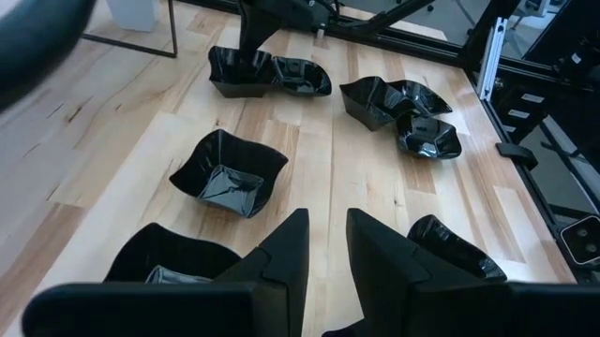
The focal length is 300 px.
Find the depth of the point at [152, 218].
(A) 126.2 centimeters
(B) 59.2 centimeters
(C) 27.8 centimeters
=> (C) 27.8 centimeters
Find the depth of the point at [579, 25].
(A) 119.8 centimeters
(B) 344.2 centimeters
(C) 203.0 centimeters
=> (C) 203.0 centimeters
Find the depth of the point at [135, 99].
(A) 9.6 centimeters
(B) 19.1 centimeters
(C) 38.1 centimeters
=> (C) 38.1 centimeters
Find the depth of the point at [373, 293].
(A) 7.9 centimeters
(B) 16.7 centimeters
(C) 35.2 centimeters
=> (A) 7.9 centimeters
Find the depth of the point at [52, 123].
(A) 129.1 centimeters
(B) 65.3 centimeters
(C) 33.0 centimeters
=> (C) 33.0 centimeters
